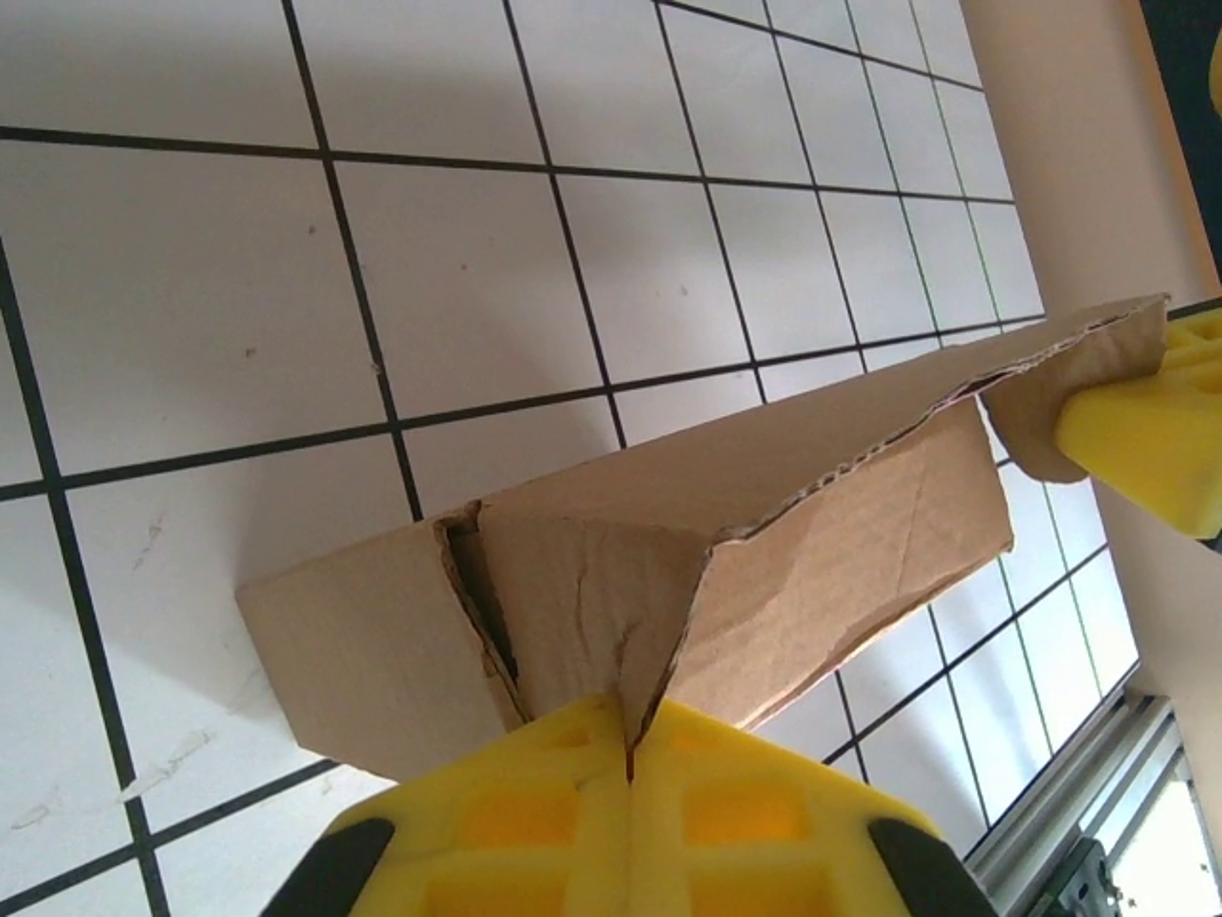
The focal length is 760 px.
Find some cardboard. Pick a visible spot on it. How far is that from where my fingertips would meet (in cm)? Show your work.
Where the fingertips would meet: at (618, 737), depth ≈ 9.4 cm
Cardboard: at (516, 583), depth ≈ 10.5 cm
Forward = object depth - fingertip depth = 10.5 - 9.4 = 1.1 cm
Right of the fingertips ≈ -1.4 cm
Down from the fingertips ≈ -1.7 cm
Total distance = √(forward² + right² + down²) = √(1.1² + (-1.4)² + (-1.7)²) = 2.5 cm
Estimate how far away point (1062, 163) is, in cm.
64.2
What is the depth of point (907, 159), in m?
0.534
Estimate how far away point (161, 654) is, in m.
0.211
